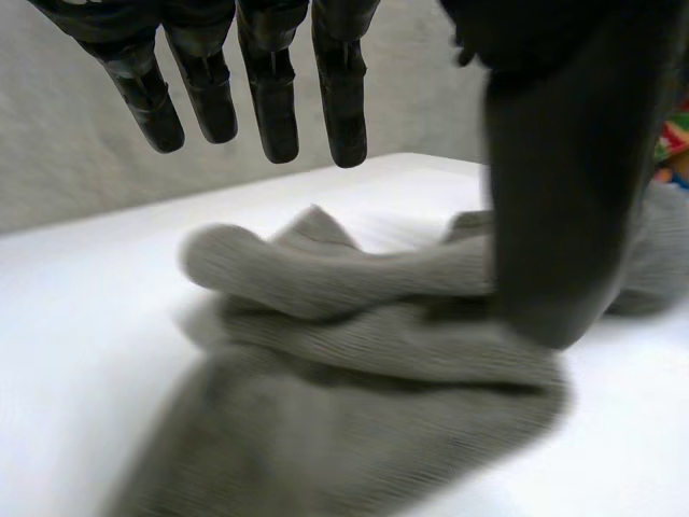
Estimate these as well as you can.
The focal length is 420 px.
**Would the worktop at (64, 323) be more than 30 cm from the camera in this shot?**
Yes

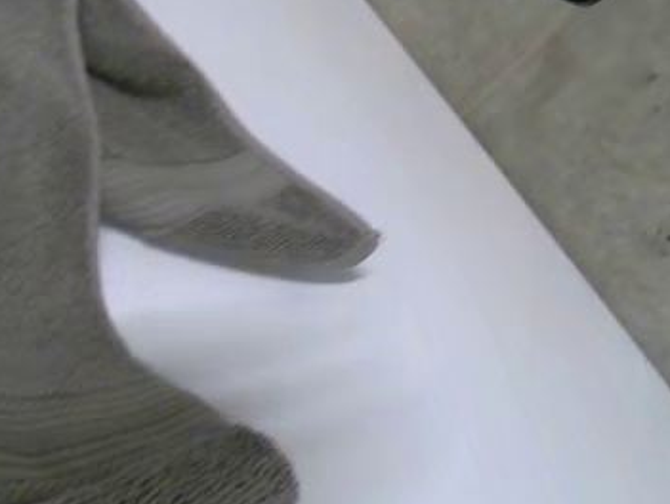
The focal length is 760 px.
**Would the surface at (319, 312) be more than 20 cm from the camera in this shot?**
Yes

